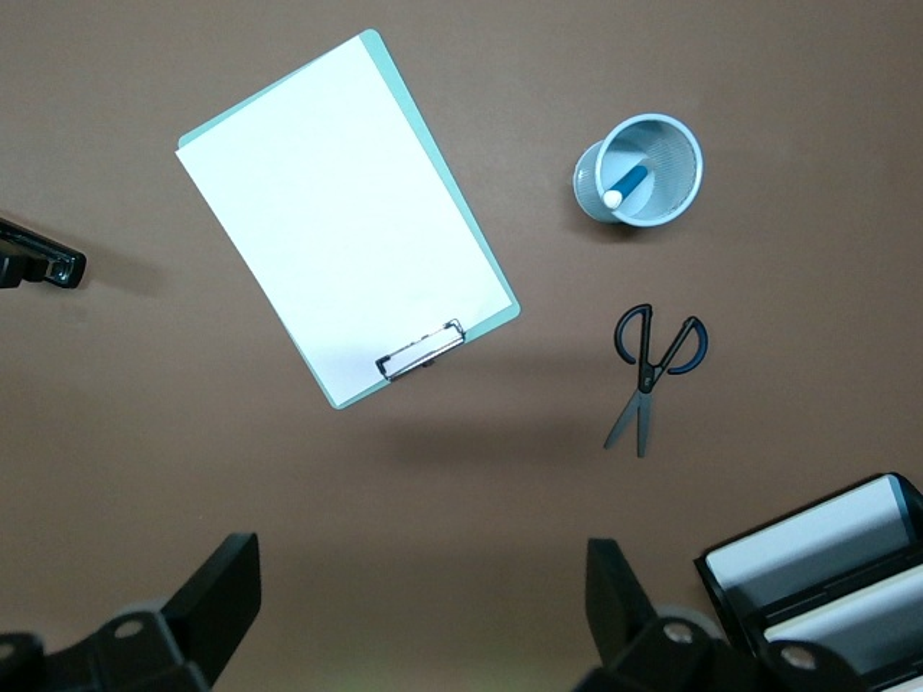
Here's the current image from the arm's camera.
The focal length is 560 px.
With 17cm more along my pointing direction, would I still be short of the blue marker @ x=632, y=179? yes
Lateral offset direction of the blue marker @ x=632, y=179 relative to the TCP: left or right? right
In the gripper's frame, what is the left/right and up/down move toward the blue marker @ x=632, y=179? 17.0cm right, 17.5cm up
